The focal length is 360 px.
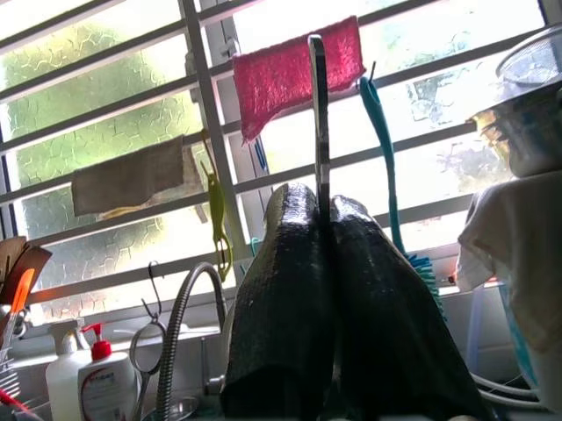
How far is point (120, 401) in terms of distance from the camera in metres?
0.559

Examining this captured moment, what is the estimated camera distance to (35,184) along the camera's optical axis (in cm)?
85.1

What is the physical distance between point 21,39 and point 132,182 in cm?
49.9

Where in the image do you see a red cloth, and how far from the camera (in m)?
(294, 74), 0.614 m

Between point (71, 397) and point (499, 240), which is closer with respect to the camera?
point (499, 240)

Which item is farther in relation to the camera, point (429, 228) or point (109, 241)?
point (109, 241)

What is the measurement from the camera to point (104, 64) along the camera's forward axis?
793mm

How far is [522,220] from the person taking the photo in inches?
13.59

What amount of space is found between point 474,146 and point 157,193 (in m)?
0.606

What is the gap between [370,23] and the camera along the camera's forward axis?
628mm

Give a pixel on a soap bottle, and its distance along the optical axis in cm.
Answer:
(101,386), 55.8 cm

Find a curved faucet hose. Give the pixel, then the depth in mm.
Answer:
[169, 338], 390 mm

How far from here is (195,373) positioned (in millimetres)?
577

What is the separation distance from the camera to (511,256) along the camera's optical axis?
357 mm

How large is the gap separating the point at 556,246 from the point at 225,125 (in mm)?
544

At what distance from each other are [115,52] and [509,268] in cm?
83.8

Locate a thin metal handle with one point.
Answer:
(318, 115)

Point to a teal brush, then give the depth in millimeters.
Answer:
[386, 158], 472 millimeters

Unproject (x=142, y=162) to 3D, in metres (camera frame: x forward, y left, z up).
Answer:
(0.735, 0.294, 0.091)

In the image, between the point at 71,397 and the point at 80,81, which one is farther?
the point at 80,81

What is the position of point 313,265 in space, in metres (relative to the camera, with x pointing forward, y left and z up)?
(0.062, -0.005, -0.010)

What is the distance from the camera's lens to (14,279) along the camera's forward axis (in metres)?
0.616

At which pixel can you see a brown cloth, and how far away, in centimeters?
(133, 180), 74.1 centimeters
